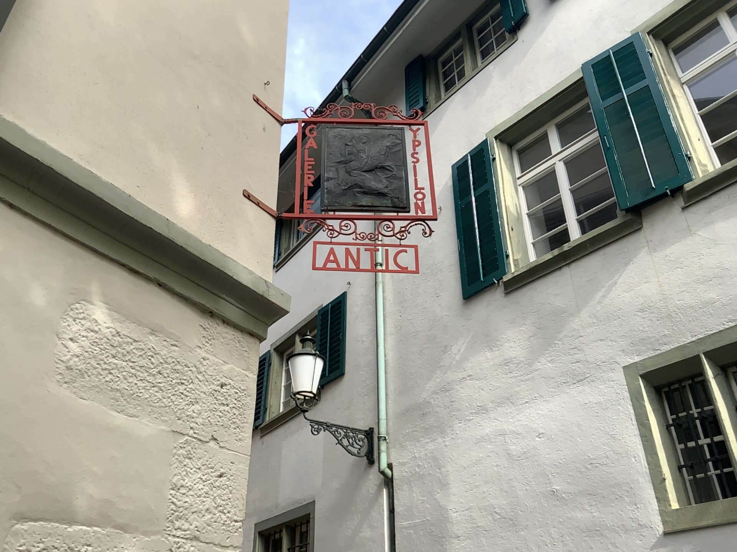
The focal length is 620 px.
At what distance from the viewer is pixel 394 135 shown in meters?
2.94

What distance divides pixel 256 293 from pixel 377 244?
584 millimetres

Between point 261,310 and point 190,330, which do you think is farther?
point 261,310

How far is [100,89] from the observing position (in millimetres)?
2057

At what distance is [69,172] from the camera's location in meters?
1.75

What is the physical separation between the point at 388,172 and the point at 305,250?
1.80 ft

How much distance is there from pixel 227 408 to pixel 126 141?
3.18 ft

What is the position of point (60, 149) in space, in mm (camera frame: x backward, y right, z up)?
(-1846, -906, 381)

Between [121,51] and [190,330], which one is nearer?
[190,330]

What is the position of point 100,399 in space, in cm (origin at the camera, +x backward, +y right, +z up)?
(-170, -72, -34)

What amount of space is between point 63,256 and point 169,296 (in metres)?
0.38

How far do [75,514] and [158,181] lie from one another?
3.64 ft

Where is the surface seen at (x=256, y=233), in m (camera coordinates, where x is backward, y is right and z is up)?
(-2.52, -0.44, 0.18)

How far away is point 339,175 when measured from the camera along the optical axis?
2.78 meters

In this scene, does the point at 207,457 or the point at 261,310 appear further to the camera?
the point at 261,310

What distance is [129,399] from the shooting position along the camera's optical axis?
5.81 feet

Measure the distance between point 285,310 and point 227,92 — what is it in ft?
3.35

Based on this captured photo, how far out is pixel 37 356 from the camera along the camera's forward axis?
158 centimetres

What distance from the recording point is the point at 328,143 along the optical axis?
289cm

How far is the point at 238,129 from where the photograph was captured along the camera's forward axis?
8.73 feet

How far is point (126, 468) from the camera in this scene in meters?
1.69
